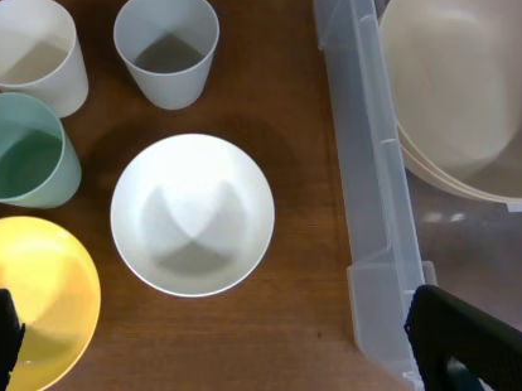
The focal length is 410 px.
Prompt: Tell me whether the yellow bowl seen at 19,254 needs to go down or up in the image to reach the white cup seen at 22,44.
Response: up

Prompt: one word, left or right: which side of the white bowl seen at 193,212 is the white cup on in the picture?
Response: left

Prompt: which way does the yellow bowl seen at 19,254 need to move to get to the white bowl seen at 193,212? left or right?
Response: right

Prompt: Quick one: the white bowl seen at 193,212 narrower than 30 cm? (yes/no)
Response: yes

